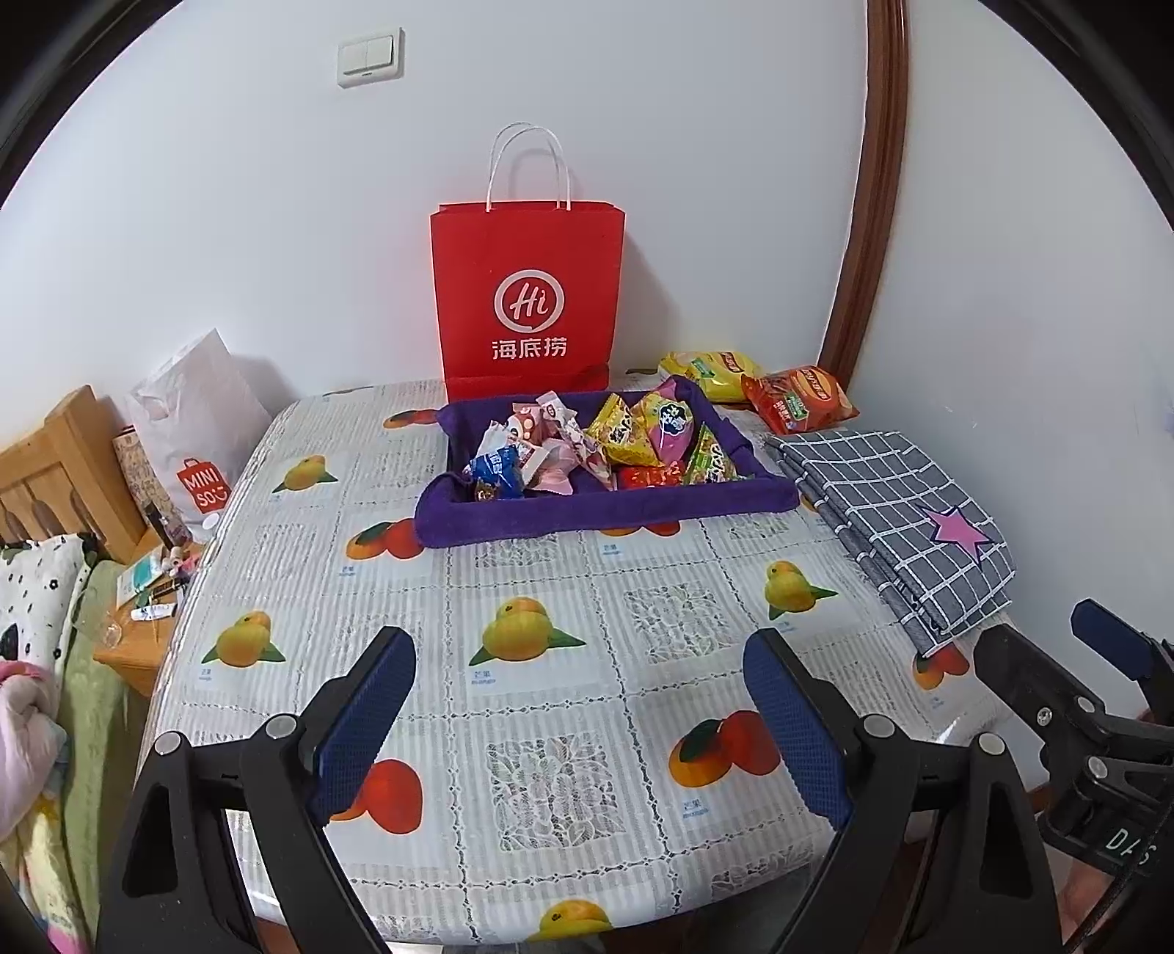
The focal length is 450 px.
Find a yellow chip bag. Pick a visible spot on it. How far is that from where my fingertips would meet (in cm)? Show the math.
Where the fingertips would meet: pixel (576, 628), depth ≈ 13.1 cm
Yellow chip bag: pixel (617, 432), depth ≈ 46.5 cm
Ahead = object depth − fingertip depth = 46.5 − 13.1 = 33.4 cm
Right of the fingertips ≈ 4.2 cm
Down from the fingertips ≈ -11.6 cm
Total distance = √(ahead² + right² + down²) = √(33.4² + 4.2² + (-11.6)²) = 35.6 cm
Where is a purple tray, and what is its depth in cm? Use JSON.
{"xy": [450, 518], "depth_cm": 39.3}
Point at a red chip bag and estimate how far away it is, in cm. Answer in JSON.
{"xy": [805, 398], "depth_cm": 58.5}
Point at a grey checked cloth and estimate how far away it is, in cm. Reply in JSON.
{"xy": [935, 555], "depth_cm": 36.8}
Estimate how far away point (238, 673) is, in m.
0.28
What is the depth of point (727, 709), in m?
0.29
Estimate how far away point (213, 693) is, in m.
0.26
